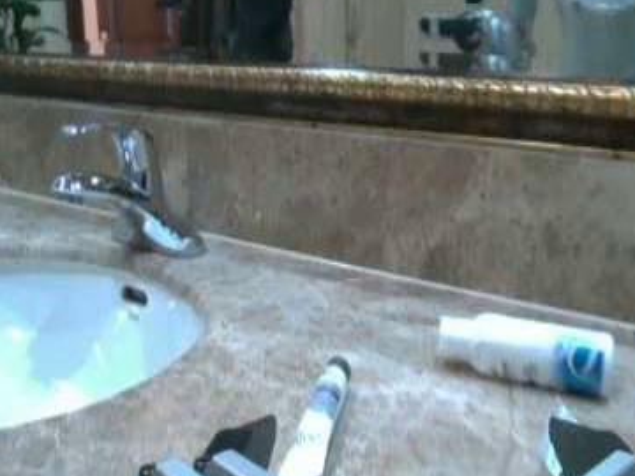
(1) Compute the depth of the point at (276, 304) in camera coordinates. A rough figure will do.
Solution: 0.62 metres
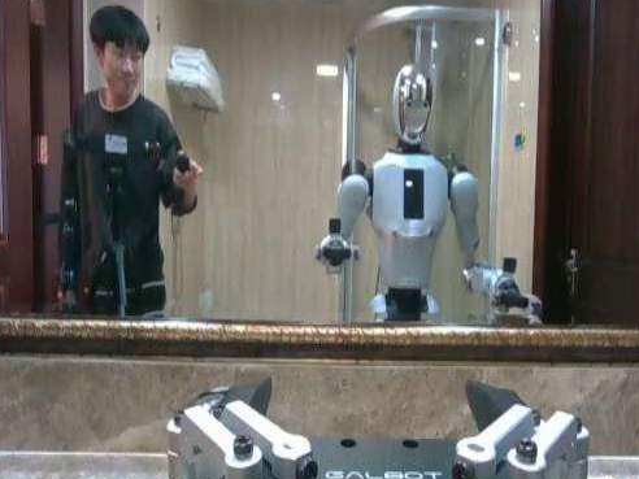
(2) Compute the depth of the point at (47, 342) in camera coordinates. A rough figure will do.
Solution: 0.76 metres
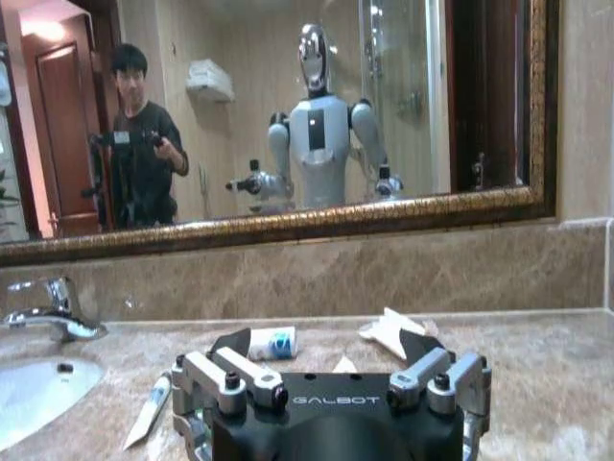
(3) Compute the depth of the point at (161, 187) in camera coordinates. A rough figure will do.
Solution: 1.85 metres
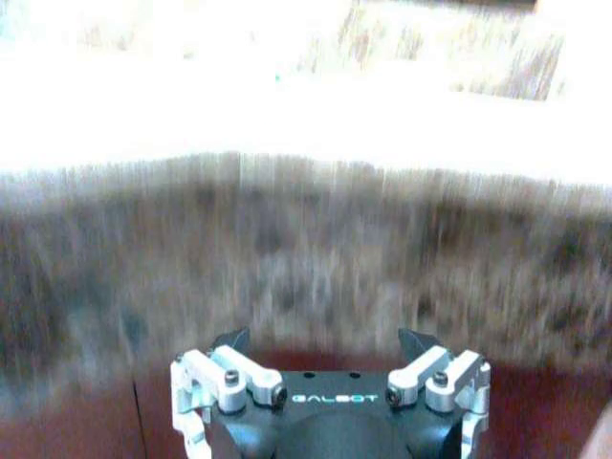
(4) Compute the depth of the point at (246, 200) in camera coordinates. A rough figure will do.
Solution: 0.31 metres
